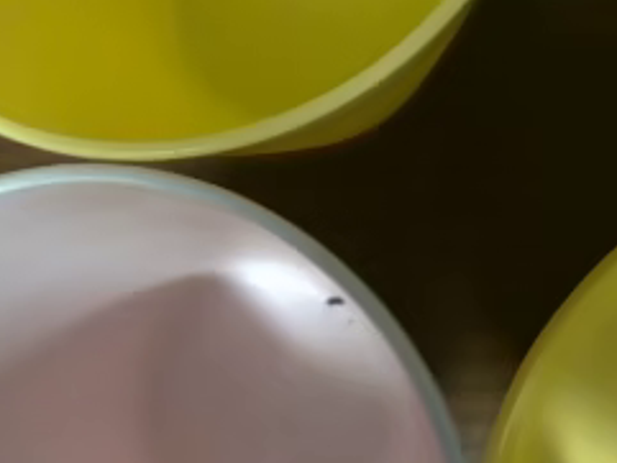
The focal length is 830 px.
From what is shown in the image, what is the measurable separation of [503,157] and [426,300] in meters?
0.031

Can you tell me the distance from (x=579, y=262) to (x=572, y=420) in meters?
0.030

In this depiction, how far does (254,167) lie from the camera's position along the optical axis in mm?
165

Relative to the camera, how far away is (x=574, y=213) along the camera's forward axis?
0.155 m

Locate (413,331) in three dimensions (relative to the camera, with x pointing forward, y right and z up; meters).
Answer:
(0.159, 0.021, -0.019)

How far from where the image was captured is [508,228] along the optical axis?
15.7cm

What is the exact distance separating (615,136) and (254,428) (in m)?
0.087

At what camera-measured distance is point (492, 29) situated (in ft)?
0.518

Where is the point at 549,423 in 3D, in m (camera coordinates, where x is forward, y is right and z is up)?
(0.151, 0.045, -0.036)

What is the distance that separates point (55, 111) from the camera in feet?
0.324

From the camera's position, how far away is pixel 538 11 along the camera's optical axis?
15.6 cm

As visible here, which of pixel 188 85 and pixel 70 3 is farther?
pixel 188 85

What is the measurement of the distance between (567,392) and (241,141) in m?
0.097

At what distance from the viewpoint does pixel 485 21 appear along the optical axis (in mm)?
158

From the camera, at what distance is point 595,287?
108mm

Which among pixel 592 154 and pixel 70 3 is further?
pixel 592 154

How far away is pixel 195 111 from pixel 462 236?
0.055 metres

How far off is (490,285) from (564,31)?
0.165 ft

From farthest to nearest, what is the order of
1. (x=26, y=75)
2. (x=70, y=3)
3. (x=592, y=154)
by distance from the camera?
(x=592, y=154), (x=70, y=3), (x=26, y=75)

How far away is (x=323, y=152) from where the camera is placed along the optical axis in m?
0.163

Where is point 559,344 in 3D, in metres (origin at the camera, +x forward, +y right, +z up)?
(0.111, 0.034, -0.015)

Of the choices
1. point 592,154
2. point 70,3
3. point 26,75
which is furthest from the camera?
point 592,154
